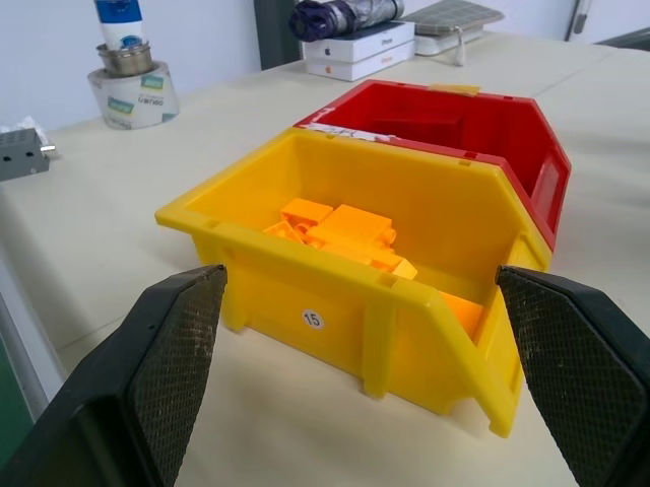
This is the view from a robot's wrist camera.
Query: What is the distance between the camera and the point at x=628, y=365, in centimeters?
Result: ~6 cm
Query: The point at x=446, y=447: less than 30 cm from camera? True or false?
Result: True
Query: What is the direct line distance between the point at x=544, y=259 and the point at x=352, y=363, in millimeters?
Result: ~120 mm
